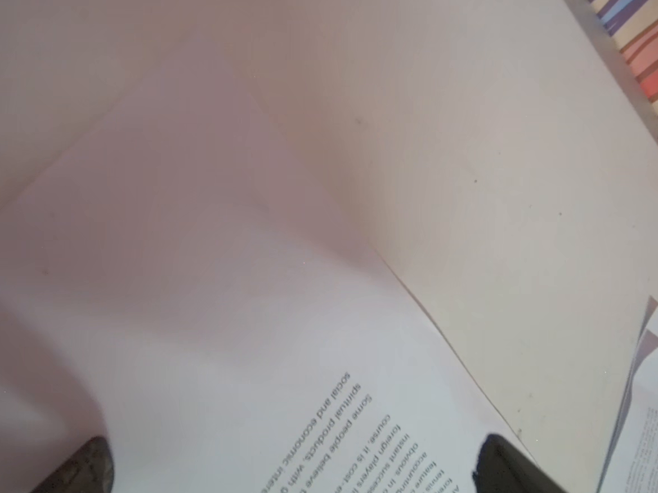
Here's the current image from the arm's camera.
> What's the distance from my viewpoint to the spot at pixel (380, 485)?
The camera is 14.4 centimetres from the spot at pixel (380, 485).
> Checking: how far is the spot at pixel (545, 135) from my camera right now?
Roughly 17.7 centimetres from the viewpoint.
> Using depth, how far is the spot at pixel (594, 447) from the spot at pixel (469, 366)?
12.1 centimetres or so.
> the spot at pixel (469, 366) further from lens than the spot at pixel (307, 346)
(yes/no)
Yes
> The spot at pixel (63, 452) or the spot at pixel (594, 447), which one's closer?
The spot at pixel (63, 452) is closer.
